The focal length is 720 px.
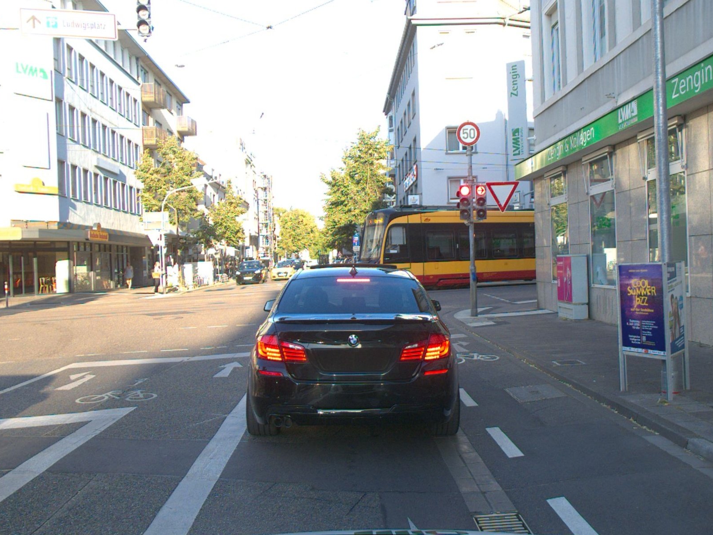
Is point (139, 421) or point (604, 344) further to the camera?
point (604, 344)

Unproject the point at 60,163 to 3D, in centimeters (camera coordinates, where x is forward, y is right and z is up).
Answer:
(3787, -1541, 517)

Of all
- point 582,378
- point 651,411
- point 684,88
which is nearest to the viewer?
point 651,411

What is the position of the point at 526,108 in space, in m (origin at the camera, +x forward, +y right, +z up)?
(19.12, 4.56, 4.06)

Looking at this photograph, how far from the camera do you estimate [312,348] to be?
5.59 metres

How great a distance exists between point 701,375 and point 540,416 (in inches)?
93.4

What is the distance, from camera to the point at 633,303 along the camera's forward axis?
7261 mm

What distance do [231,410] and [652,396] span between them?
13.9ft

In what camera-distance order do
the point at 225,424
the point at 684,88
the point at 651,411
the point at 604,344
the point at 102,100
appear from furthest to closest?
the point at 102,100 > the point at 604,344 > the point at 684,88 > the point at 225,424 > the point at 651,411

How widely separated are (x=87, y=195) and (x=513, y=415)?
3887 centimetres

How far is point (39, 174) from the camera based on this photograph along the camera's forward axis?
35781 mm

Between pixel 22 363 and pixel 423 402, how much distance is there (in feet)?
28.0

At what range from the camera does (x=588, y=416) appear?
264 inches

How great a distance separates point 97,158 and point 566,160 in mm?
33956

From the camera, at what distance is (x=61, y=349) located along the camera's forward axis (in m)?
13.5

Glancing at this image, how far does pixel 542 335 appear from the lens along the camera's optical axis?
41.7 feet

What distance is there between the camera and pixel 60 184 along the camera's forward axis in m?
37.8

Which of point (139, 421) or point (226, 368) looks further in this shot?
point (226, 368)

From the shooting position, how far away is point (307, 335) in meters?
5.69

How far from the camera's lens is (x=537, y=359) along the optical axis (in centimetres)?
993

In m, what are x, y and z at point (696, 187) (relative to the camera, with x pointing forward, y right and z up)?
(10.45, 5.00, 1.12)

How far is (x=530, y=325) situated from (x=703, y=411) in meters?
8.41

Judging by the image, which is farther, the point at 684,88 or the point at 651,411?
the point at 684,88
